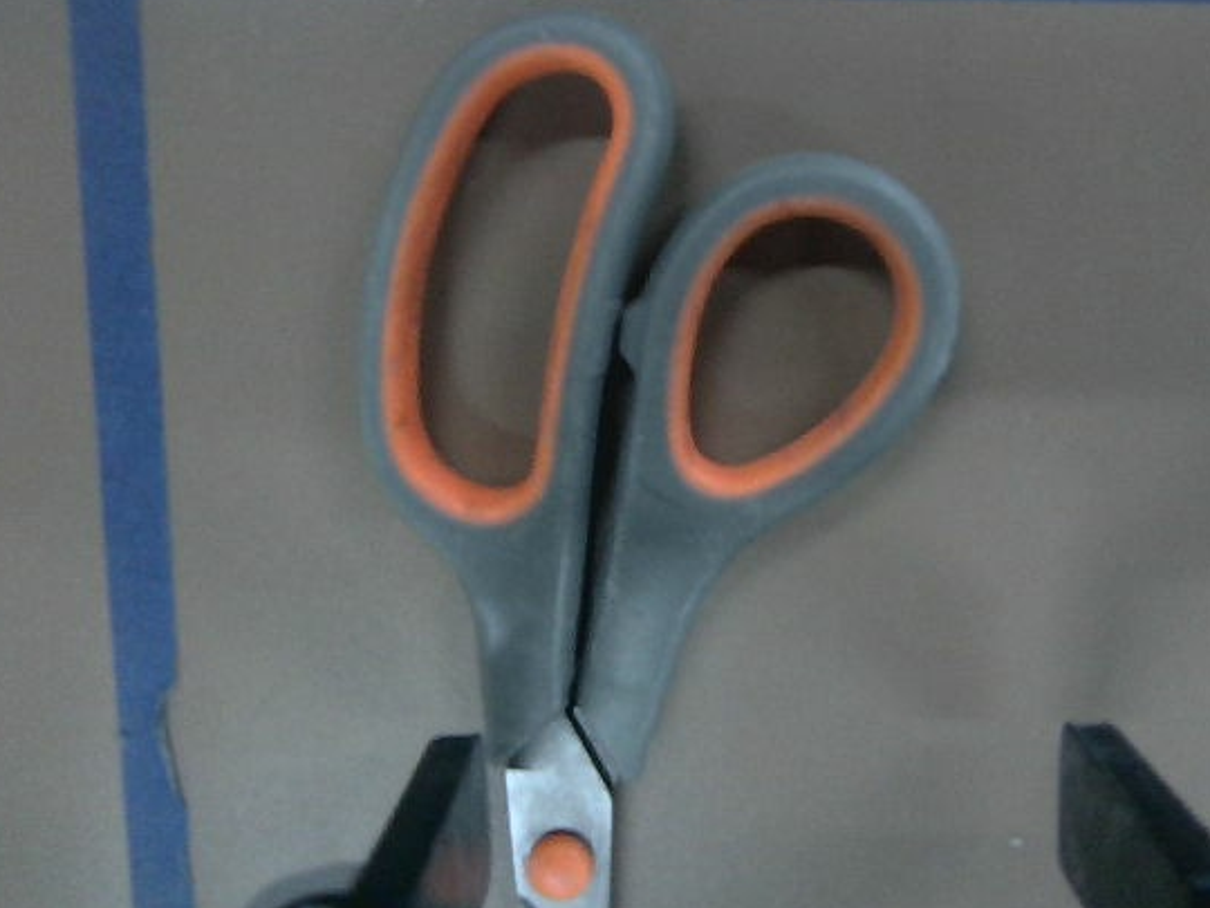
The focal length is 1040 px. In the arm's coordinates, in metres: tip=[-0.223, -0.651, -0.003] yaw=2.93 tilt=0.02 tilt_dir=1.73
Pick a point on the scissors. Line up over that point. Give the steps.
Scissors: at (574, 689)
Spot straight below the gripper: (767, 759)
Gap right in the image ~ -0.029 m
Gap up in the image ~ 0.014 m
Image right, in the arm's axes = (cos(yaw), sin(yaw)) = (cos(2.93), sin(2.93)) = (-0.978, 0.210)
Image up, in the arm's axes = (-sin(yaw), cos(yaw)) = (-0.210, -0.978)
Move = gap right * image right + gap up * image up = -0.029 * (-0.978, 0.210) + 0.014 * (-0.210, -0.978) = (0.025, -0.020) m
New position = tip + move = (-0.223, -0.651) + (0.025, -0.020) = (-0.198, -0.671) m
Distance to move = sqrt(0.025**2 + (-0.020)**2) = 0.032 m
Lined up already (within 0.02 m)? 0.032 >= 0.02, so no
